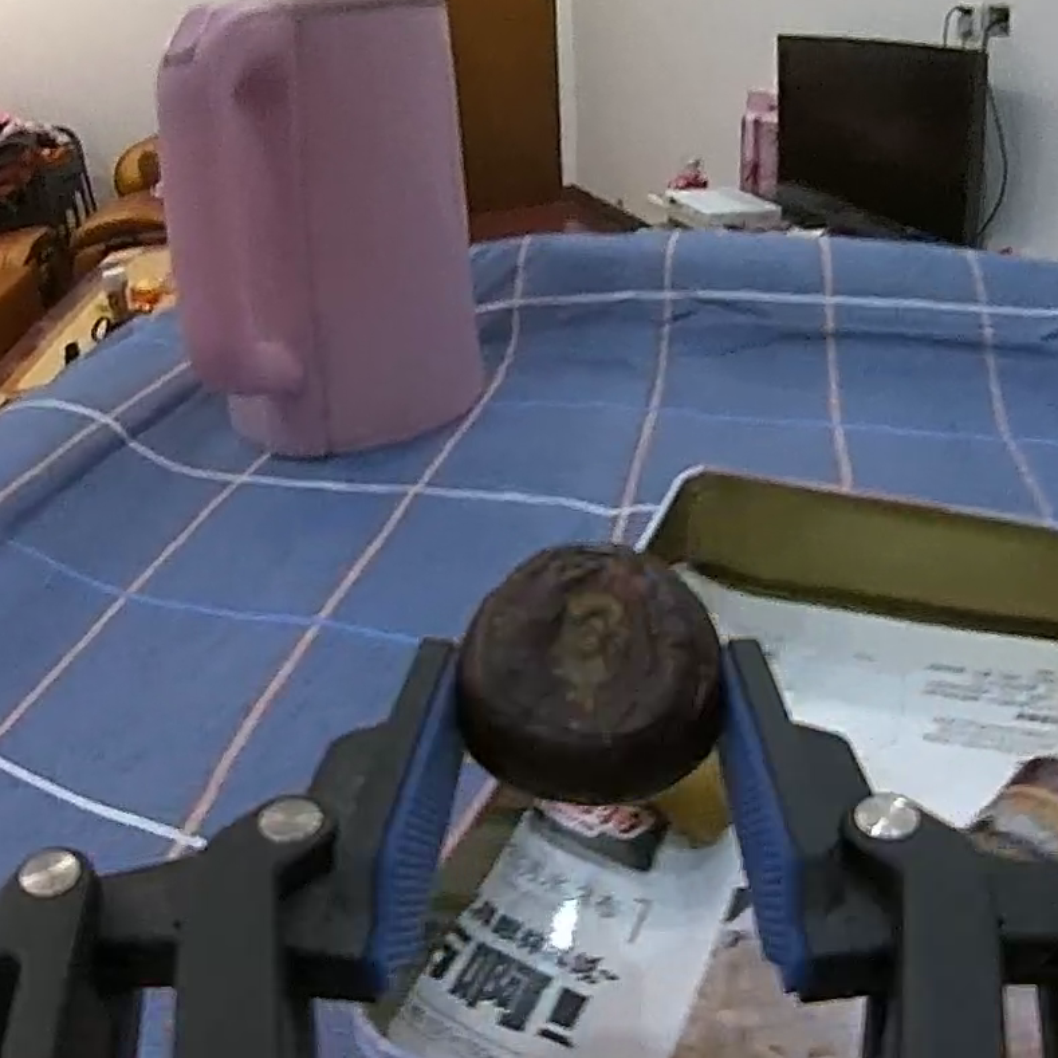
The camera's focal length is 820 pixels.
Operator: If the robot was trying to centre the pink kettle, did its aim overshoot to the left?
Robot: No
Operator: Using column numbers that increase to the right, is the column of the dark purple wrinkled fruit @ (589, 675) the smaller number compared with the pink kettle?
Robot: No
Operator: Which would use up less space in a suitcase: the pink kettle or the dark purple wrinkled fruit @ (589, 675)?
Robot: The dark purple wrinkled fruit
Operator: If a list named the pink kettle as the bulky one and the dark purple wrinkled fruit @ (589, 675) as the compact one, would the list contain an error?
Robot: No
